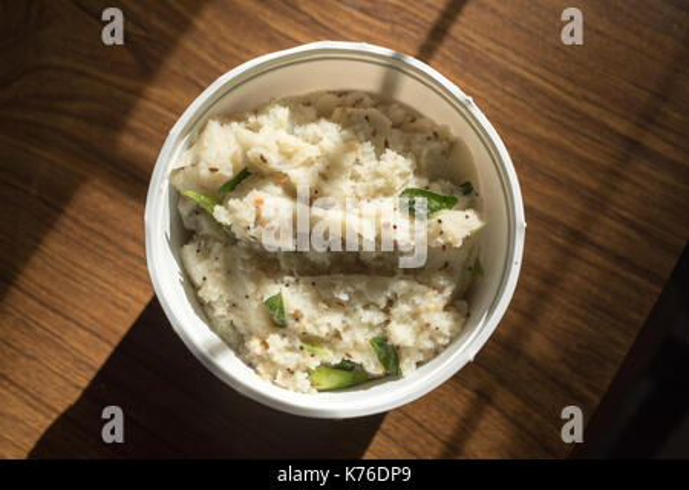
[INFO] the bowl rim at (432, 375) depth: 11.4 inches
[INFO] depth to the spot at pixel (613, 230): 13.5 inches
[INFO] the spot at pixel (208, 212) camera depth: 11.5 inches
[INFO] farthest of the spot at pixel (463, 129) and the spot at pixel (16, 239): the spot at pixel (16, 239)
[INFO] depth reading for the cooked semolina dish at (329, 236): 11.2 inches
[INFO] estimated 3D distance, the bowl rim at (432, 375) to the cooked semolina dish at (329, 236): 2.1 inches
